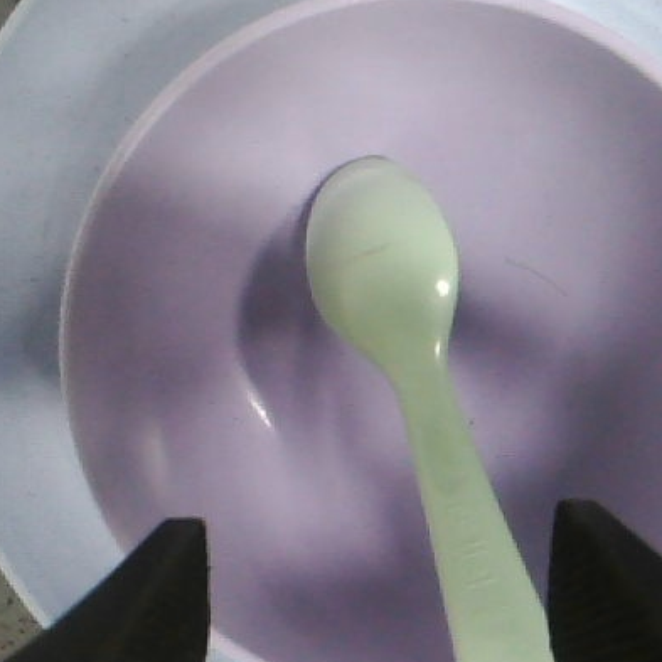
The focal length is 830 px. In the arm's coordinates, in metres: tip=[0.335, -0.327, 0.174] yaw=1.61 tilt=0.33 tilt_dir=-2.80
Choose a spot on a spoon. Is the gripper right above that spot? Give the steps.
Spoon: at (381, 251)
Spot straight below the gripper: (401, 458)
Error right in the image ≈ -0.005 m
Error up in the image ≈ 0.049 m
Image right, in the arm's axes = (cos(yaw), sin(yaw)) = (cos(1.61), sin(1.61)) = (-0.039, 0.999)
Image up, in the arm's axes = (-sin(yaw), cos(yaw)) = (-0.999, -0.039)
Move = error right × image right + error up × image up = -0.005 × (-0.039, 0.999) + 0.049 × (-0.999, -0.039) = (-0.049, -0.007) m
New position = tip + move = (0.335, -0.327) + (-0.049, -0.007) = (0.286, -0.334) m
Length of the move = √((-0.049)² + (-0.007)²) = 0.049 m
Lined up (within 0.02 m)? 0.049 ≥ 0.02, so no
